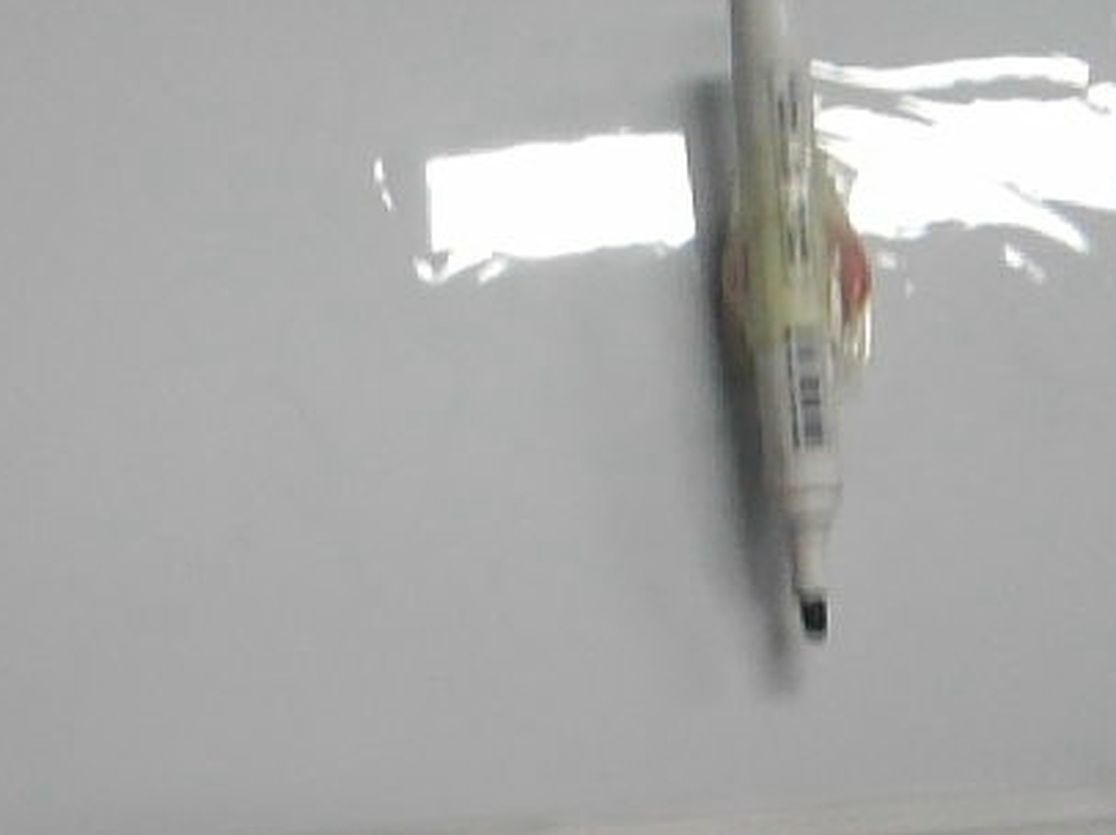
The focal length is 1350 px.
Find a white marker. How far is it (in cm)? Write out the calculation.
Location: (798, 265)
Opposite edges: (732, 303), (864, 303)
Size in the image = 864 - 732 = 132 px
Physical size ≈ 2.7 cm
Depth = focal length · physical size / size in the image = 1350 · 2.7 / 132 = 27.6 cm
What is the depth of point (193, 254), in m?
0.297
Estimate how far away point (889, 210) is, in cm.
29.5
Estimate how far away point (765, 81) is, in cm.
28.0
